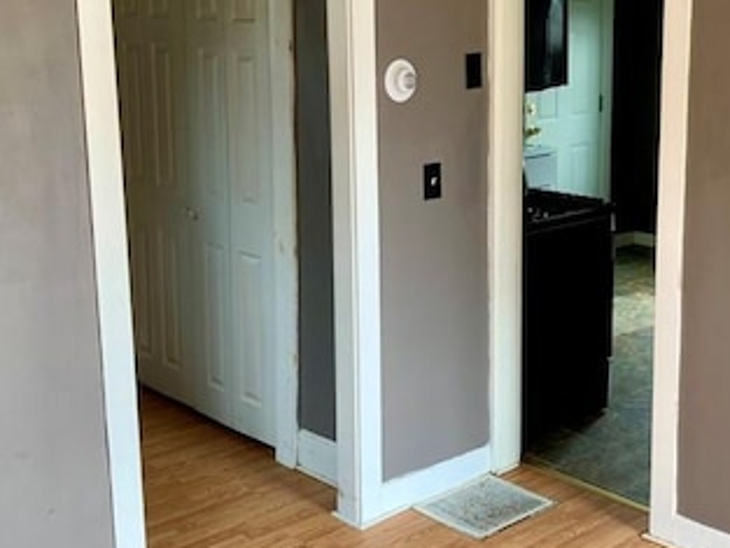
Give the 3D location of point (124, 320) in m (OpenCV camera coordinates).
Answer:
(-0.63, 0.12, 3.15)

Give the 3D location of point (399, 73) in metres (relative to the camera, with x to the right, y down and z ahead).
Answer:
(0.11, -0.63, 3.64)

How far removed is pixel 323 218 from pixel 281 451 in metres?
0.92

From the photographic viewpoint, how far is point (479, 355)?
4119 mm

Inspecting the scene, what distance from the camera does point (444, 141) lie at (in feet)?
12.6

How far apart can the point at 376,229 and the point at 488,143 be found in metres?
0.55

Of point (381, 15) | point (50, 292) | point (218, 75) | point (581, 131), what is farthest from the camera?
point (581, 131)

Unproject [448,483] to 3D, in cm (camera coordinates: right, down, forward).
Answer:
(30, 73, 411)

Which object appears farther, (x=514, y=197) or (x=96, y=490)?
(x=514, y=197)

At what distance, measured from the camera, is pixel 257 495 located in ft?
13.5

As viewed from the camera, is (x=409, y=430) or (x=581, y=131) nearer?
(x=409, y=430)

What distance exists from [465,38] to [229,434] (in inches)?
72.9

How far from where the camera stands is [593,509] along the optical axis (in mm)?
3927

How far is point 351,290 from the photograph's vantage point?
3.73 meters

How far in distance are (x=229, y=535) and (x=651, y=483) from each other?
1359mm

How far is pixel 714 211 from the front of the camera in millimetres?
3309

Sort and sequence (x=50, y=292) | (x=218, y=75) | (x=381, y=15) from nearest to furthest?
(x=50, y=292) < (x=381, y=15) < (x=218, y=75)

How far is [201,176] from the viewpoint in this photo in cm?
453

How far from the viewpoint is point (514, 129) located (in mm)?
3990

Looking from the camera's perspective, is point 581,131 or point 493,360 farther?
point 581,131

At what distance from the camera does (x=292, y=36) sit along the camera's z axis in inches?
156

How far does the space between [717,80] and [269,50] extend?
157 cm

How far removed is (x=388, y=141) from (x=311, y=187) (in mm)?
463
